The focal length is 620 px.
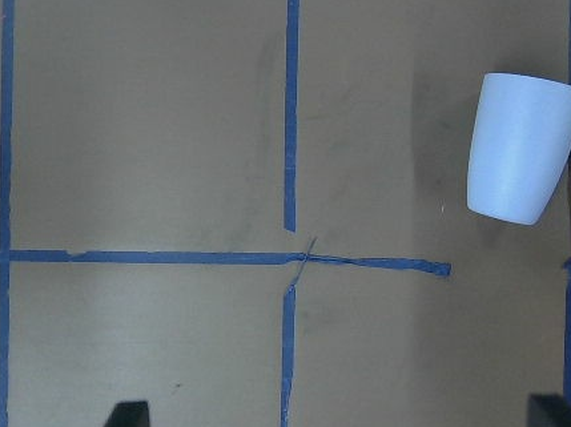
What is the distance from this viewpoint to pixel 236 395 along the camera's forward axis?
533mm

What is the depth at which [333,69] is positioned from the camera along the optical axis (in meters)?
0.52

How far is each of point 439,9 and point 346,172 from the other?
0.522 ft

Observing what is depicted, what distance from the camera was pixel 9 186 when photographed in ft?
1.74

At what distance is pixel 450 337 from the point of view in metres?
0.53

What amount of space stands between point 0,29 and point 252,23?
0.710 ft

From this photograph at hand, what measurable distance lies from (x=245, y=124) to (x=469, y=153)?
0.19 metres

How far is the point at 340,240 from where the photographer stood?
526mm

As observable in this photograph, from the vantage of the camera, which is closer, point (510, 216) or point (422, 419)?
point (510, 216)

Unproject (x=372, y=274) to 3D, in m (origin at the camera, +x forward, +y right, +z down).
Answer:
(0.527, 0.073, 0.052)

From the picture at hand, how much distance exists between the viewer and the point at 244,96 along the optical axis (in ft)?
1.72

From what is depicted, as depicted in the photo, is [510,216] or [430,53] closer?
[510,216]

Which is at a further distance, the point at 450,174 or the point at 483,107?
the point at 450,174

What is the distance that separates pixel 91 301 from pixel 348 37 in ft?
1.03

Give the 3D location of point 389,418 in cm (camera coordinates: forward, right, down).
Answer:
(53.0, 8.8, 17.4)

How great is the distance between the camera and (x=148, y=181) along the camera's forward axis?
1.731 feet

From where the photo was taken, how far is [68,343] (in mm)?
534

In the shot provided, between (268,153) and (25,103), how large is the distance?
212 mm

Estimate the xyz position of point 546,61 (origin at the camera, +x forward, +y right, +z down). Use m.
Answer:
(0.519, 0.221, -0.129)

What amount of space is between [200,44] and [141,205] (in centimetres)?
14.6

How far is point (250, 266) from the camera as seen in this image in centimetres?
52.8
